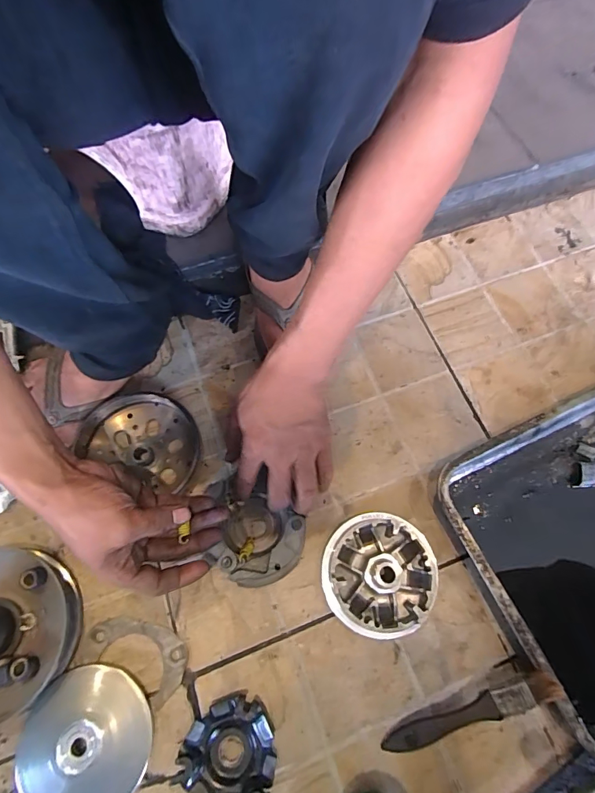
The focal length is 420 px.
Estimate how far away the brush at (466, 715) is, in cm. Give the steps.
Edges: (381, 745), (555, 682)
Real span across the line of sight ≈ 16.8 cm
Apparent span = √((555 - 381)² + (745 - 682)²) = 185 px
Depth = focal length · real span / apparent span = 420 · 16.8 / 185 = 38.1 cm
